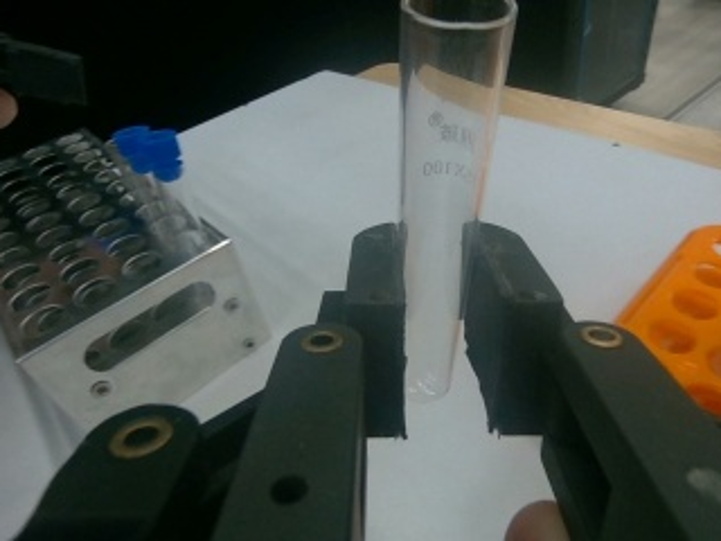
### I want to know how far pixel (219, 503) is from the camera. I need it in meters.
approximately 0.063m

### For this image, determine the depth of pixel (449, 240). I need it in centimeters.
approximately 8.2cm

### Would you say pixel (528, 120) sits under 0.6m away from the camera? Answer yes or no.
yes

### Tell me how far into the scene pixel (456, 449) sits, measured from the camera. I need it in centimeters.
approximately 21.9cm

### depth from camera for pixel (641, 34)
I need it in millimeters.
approximately 1717mm

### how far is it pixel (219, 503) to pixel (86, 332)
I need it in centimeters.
approximately 18.8cm

